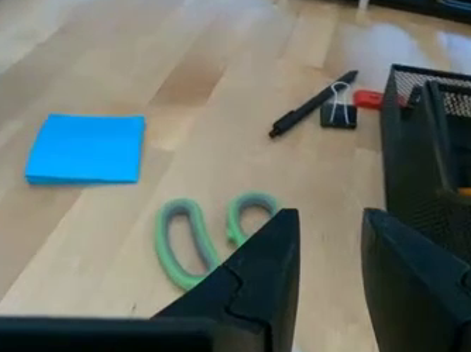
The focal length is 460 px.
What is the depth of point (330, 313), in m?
0.279
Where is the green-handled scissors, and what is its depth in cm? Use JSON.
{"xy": [181, 206], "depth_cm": 32.1}
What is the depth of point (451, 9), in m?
0.614
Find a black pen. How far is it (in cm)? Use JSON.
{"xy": [294, 117], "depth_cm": 40.6}
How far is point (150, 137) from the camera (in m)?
0.378
